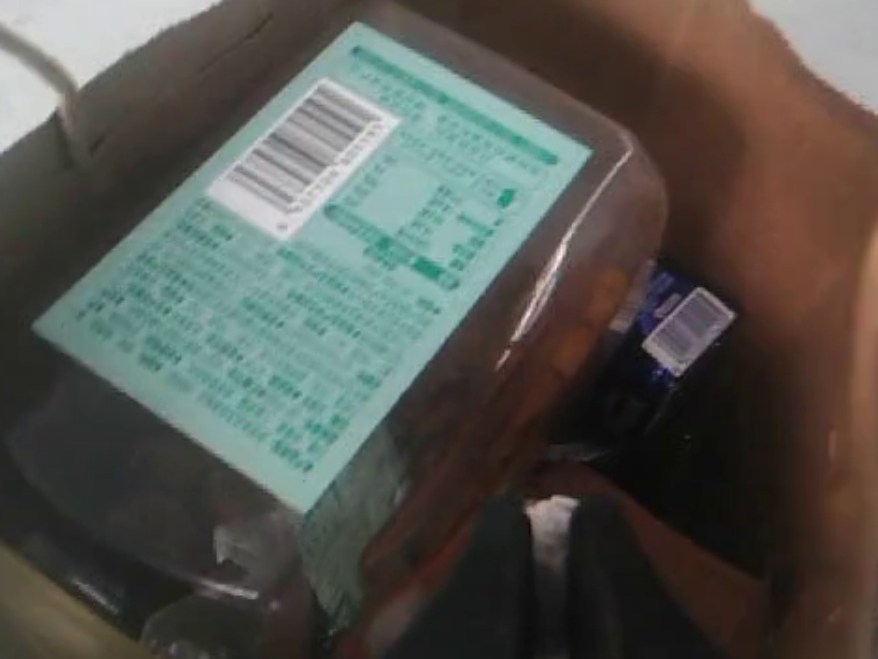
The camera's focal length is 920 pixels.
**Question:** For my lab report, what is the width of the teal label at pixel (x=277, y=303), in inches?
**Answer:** Around 1.9 inches, I'd say.

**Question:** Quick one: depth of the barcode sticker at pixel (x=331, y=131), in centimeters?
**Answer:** Its depth is about 15.6 centimeters.

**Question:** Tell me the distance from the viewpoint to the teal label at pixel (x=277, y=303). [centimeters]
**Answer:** Roughly 14.0 centimeters from the viewpoint.

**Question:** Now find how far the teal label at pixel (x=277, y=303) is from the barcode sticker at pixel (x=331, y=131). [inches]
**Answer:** About 1.3 inches, straight-line.

